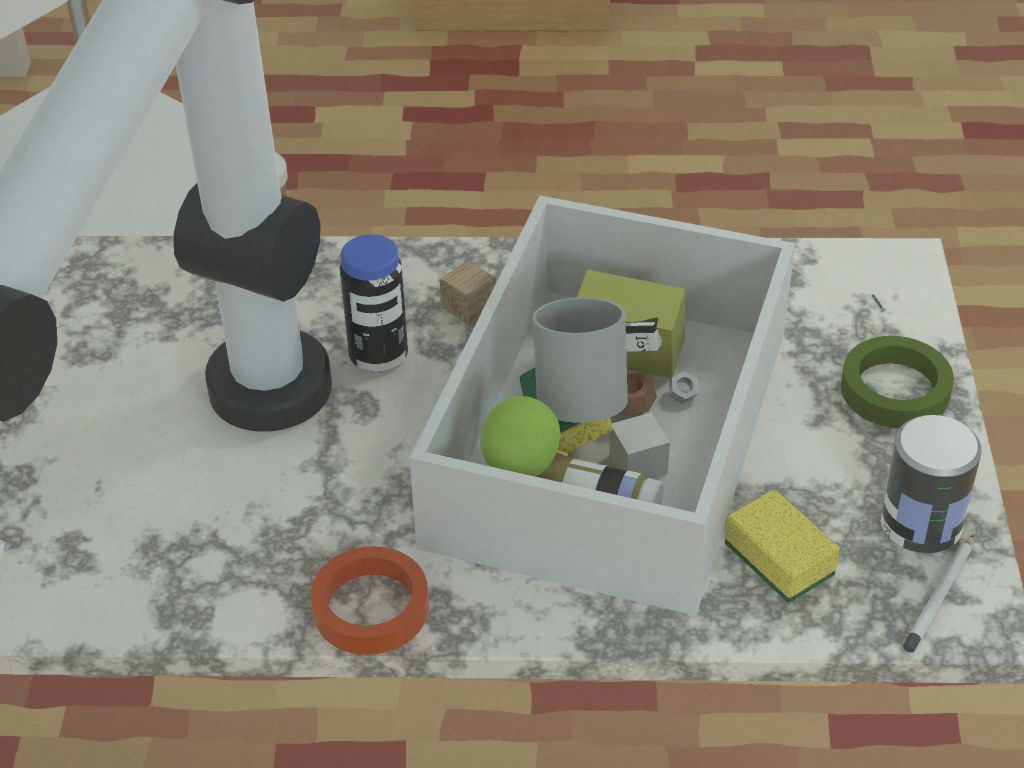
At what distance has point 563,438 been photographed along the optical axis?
1.654 m

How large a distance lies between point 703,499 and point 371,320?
410 mm

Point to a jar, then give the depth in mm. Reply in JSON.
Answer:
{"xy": [373, 302], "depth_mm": 1715}

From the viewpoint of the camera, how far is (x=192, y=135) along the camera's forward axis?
152.6cm

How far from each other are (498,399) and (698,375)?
0.201 m

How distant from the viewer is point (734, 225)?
121.86 inches

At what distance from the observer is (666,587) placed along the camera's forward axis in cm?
154.7

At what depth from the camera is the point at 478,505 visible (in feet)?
5.086

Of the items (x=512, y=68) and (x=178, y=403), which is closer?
(x=178, y=403)

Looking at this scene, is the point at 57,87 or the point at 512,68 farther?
the point at 512,68

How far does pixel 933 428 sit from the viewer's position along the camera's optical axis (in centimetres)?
156.6

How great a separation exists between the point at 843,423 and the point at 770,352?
99mm

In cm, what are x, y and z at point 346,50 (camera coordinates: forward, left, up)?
(349.9, 32.4, 65.4)

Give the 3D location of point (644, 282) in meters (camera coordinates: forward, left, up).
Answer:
(1.737, -0.129, 0.099)

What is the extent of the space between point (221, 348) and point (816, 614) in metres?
0.635

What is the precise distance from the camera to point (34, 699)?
2397 mm

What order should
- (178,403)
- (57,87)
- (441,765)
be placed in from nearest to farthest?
(57,87), (178,403), (441,765)

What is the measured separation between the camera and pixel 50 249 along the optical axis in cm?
128.0
